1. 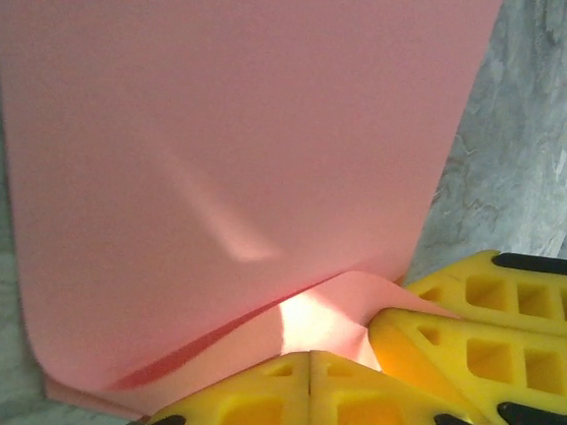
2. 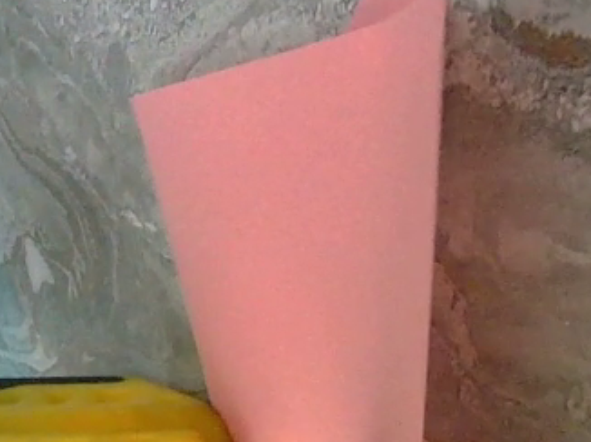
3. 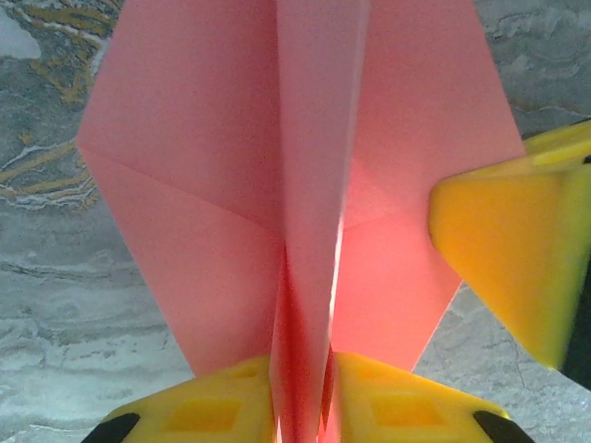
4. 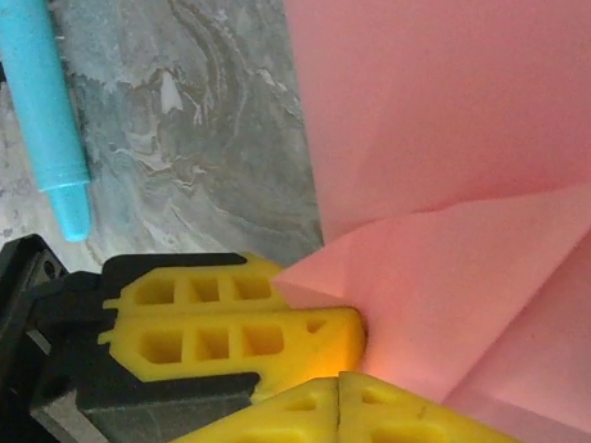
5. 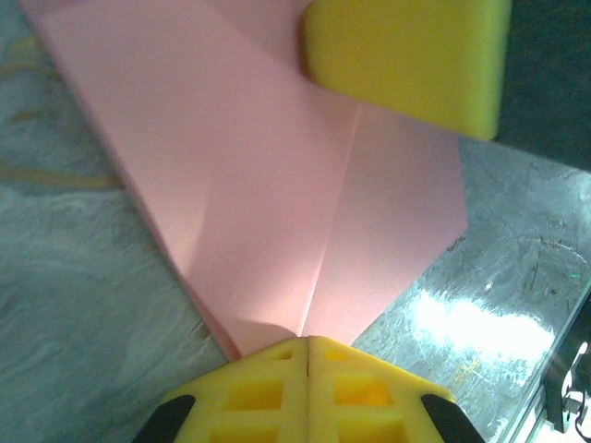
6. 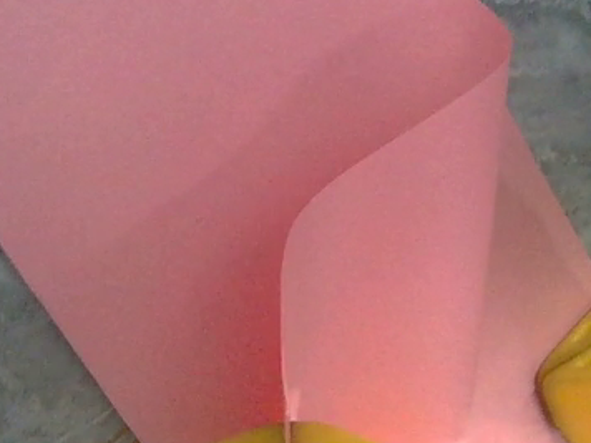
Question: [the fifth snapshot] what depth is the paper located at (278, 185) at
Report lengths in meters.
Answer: 0.081

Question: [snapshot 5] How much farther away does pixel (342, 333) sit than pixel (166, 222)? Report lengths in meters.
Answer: 0.037

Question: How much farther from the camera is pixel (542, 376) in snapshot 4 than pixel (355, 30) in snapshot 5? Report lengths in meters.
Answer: 0.035

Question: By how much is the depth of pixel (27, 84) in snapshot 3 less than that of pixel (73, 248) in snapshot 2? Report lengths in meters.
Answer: 0.115

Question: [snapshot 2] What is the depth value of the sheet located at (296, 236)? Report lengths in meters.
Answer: 0.121

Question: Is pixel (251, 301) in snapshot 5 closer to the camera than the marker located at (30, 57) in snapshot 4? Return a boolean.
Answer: true

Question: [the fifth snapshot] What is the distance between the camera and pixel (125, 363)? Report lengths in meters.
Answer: 0.067

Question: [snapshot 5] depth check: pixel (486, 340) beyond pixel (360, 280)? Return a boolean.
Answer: true

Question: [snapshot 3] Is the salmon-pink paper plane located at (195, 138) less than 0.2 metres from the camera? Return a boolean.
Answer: true

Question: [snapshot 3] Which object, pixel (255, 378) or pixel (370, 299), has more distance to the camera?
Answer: pixel (370, 299)

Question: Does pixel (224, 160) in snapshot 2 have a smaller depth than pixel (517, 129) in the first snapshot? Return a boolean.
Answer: true

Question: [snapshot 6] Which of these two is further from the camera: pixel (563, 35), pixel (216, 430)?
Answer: pixel (563, 35)

